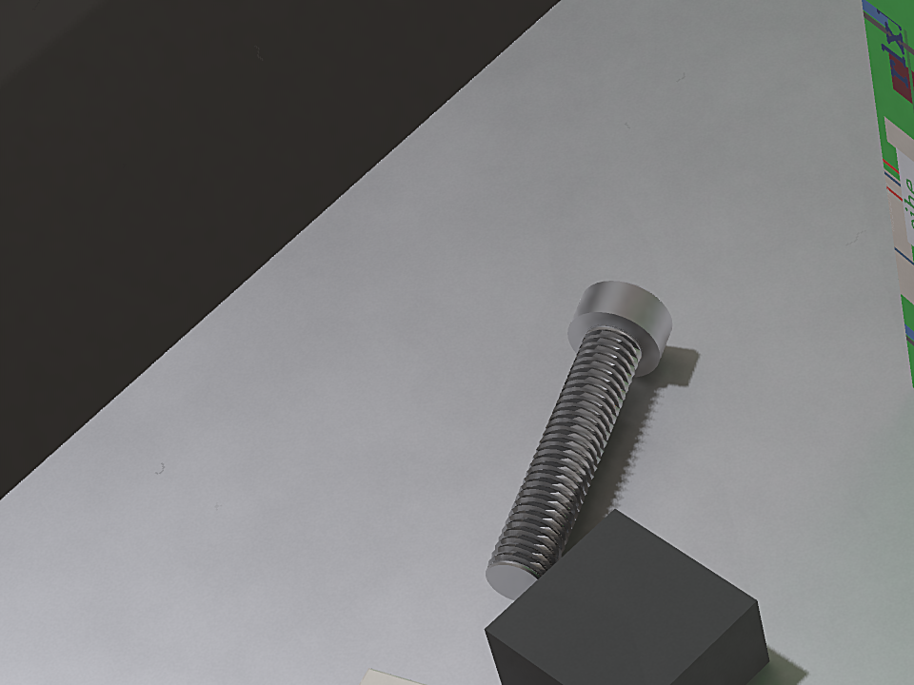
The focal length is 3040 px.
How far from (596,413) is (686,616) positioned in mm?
75

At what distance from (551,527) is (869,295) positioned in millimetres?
115

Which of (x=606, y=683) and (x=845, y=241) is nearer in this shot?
(x=606, y=683)

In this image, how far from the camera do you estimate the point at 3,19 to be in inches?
42.70

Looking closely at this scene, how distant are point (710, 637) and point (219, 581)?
138 mm

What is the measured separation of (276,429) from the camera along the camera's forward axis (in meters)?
0.80

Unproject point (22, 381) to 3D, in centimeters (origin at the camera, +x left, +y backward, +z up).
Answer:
(16.7, -117.1, -1.5)

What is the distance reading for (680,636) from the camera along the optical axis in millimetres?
697

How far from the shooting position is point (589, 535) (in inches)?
28.44

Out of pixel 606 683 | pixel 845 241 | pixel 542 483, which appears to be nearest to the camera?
pixel 606 683

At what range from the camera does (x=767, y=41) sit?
861mm

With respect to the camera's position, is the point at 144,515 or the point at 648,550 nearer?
the point at 648,550

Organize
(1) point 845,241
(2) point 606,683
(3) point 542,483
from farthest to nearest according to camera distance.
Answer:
(1) point 845,241 → (3) point 542,483 → (2) point 606,683

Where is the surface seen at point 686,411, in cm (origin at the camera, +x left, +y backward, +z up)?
(-5.9, -77.4, -1.8)

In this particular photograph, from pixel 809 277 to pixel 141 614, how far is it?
0.20 metres

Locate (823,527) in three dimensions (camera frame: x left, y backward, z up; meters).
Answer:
(-0.089, -0.741, -0.045)

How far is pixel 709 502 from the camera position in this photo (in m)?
0.75

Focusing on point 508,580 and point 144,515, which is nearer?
point 508,580

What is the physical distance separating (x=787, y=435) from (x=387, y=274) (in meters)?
0.13

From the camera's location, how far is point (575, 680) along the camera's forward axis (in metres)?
0.69

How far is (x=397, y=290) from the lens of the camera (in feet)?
2.70

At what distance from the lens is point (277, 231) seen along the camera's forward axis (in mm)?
1246

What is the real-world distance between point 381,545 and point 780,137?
0.17m
